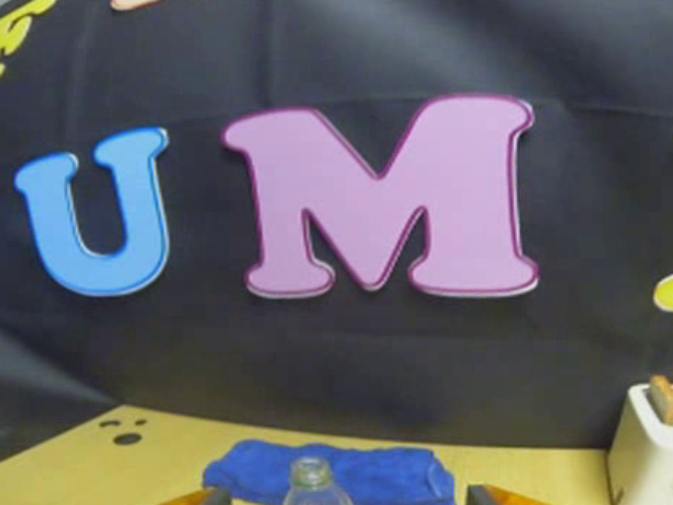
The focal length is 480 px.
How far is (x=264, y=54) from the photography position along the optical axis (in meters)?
0.622

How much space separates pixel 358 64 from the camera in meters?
0.590

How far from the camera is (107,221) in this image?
0.729m

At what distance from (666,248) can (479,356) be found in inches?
11.93

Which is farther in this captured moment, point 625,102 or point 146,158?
point 146,158

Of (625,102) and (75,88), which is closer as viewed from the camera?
(625,102)

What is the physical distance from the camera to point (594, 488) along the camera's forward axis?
49.5cm

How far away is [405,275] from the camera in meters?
0.620

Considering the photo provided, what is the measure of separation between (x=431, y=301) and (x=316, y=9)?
483 millimetres

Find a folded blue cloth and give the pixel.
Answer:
(332, 475)

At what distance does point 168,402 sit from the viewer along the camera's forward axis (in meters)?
0.785

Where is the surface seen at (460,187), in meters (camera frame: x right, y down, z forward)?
(0.151, -0.096, 0.579)

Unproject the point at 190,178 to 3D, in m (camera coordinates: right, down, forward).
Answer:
(-0.210, -0.131, 0.684)

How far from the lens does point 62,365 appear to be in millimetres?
812

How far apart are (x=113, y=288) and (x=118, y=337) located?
0.108 meters

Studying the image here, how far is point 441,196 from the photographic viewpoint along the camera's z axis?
0.586m

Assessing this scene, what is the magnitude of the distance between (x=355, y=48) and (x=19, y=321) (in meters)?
0.802

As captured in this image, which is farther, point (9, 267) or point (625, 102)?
point (9, 267)
